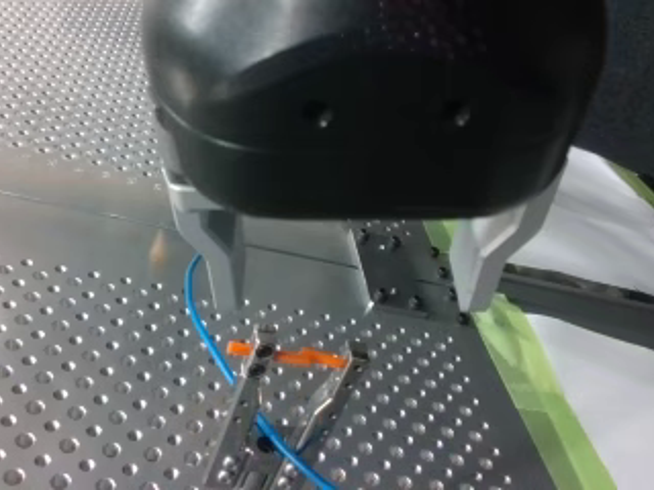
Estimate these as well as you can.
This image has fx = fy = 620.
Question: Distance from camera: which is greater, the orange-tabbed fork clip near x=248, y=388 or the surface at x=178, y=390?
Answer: the surface at x=178, y=390

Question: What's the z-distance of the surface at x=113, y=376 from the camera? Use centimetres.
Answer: 34cm

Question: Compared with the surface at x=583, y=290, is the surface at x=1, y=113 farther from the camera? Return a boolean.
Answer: false

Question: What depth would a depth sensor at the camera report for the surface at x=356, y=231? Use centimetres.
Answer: 55cm

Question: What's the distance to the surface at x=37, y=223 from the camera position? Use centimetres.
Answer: 42cm

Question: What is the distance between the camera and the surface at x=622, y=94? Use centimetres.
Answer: 97cm

